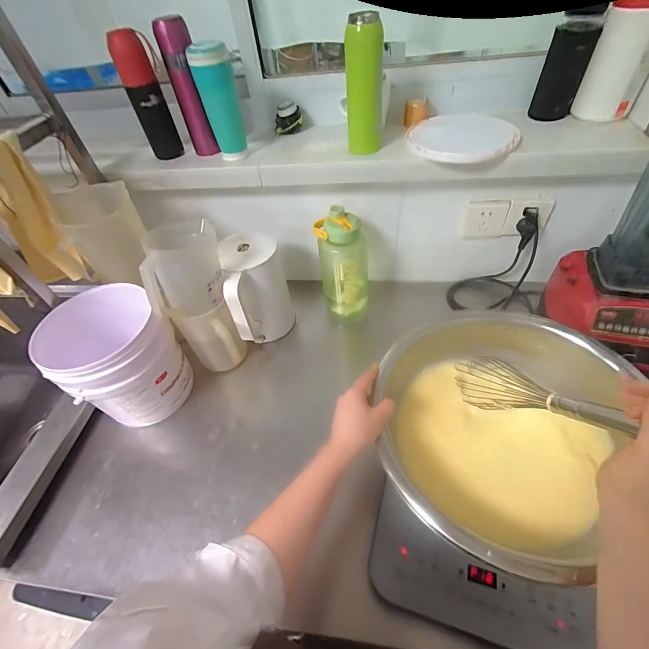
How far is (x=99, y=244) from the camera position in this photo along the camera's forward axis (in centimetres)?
66.0

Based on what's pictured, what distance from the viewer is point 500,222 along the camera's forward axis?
762mm

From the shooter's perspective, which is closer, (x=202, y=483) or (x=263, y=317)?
(x=202, y=483)

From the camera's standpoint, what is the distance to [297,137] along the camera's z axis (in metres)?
0.811

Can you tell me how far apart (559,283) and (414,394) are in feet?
1.299

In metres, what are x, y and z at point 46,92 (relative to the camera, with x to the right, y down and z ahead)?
(-0.535, -0.446, 0.650)

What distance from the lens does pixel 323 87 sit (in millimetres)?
790

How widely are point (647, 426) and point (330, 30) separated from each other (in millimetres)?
919

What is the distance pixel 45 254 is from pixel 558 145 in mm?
1021

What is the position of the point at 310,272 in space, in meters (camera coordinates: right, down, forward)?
(-0.044, -0.165, 1.079)

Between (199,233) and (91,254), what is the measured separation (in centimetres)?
22.5

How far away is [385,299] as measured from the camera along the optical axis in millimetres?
907

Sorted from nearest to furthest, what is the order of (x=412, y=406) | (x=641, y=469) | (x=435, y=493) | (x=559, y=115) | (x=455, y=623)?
1. (x=641, y=469)
2. (x=455, y=623)
3. (x=435, y=493)
4. (x=412, y=406)
5. (x=559, y=115)

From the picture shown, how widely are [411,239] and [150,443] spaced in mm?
760

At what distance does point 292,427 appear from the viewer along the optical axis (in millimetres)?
725

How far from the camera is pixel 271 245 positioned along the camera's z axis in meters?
0.721

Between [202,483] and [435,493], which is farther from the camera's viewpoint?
[202,483]

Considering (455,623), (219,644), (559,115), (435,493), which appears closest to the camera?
(219,644)

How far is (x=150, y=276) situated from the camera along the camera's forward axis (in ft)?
1.871

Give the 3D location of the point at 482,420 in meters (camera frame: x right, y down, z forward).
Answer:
(0.270, 0.164, 0.578)

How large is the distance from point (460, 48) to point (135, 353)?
2.924 feet

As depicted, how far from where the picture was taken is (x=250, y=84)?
788 millimetres

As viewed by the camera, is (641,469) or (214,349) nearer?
(641,469)
